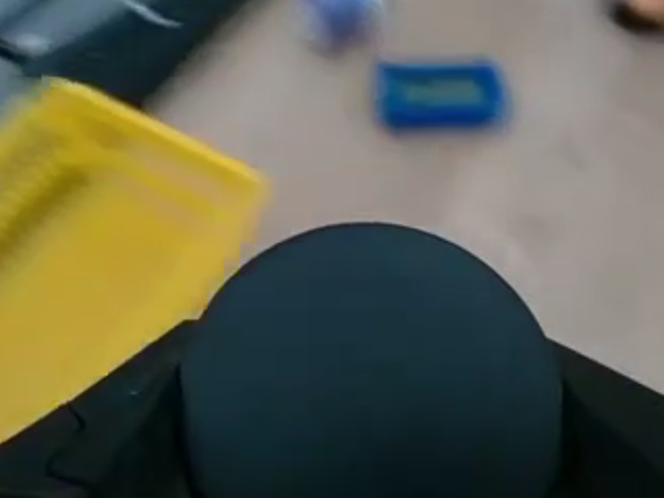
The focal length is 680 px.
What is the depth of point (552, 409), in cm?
7.7
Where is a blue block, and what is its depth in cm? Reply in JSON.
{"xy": [428, 94], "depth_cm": 33.2}
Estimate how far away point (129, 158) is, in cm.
29.2
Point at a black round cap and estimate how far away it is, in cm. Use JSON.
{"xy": [372, 376], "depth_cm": 7.7}
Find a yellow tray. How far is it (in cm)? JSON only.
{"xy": [59, 247], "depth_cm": 30.3}
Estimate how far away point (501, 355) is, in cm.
7.8
